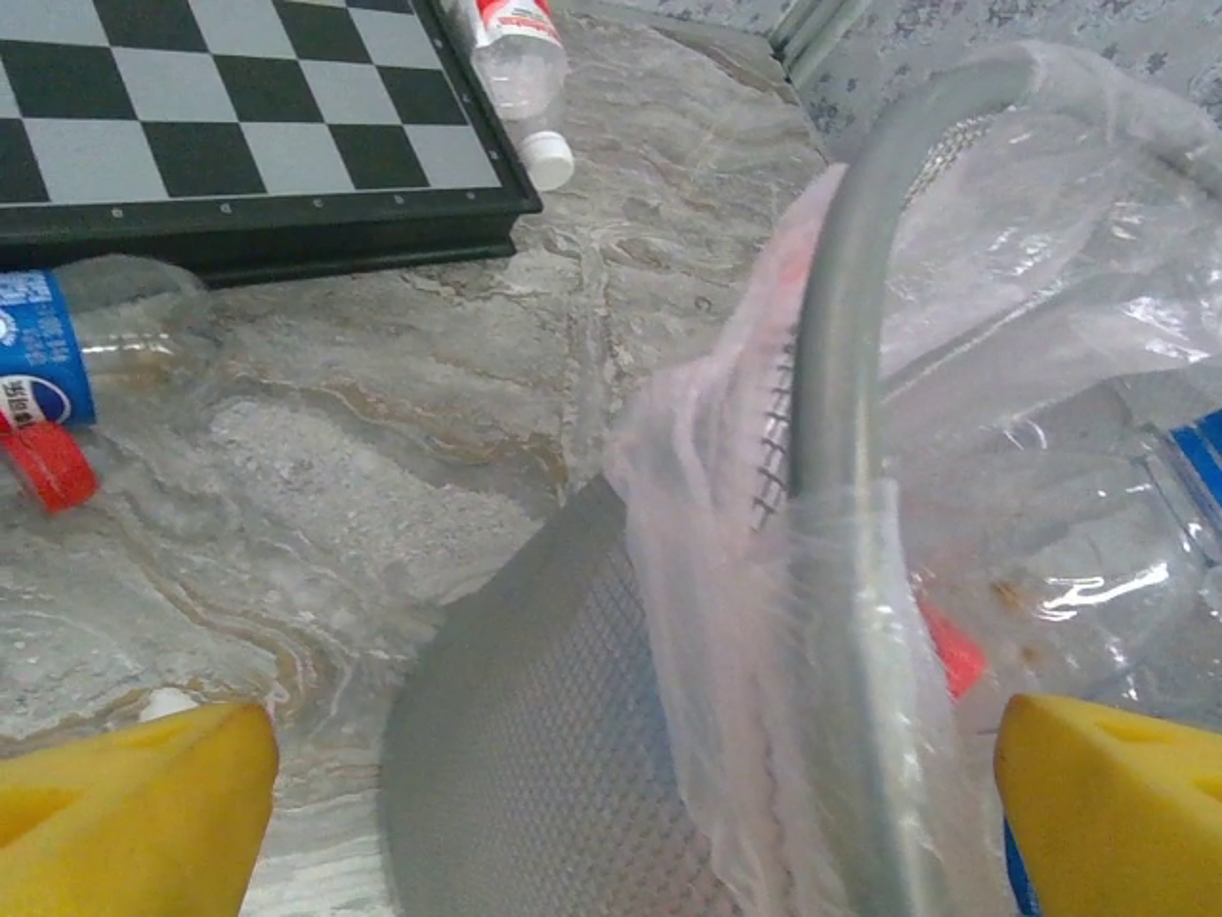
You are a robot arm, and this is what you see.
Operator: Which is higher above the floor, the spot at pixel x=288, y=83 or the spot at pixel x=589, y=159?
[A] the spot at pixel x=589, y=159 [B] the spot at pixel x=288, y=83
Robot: [B]
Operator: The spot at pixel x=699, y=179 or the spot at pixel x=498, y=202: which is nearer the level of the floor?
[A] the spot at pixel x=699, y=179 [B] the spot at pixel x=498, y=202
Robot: [A]
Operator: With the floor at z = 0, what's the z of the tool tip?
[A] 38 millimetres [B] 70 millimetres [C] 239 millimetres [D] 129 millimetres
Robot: [C]
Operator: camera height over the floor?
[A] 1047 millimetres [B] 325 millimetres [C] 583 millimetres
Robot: [B]
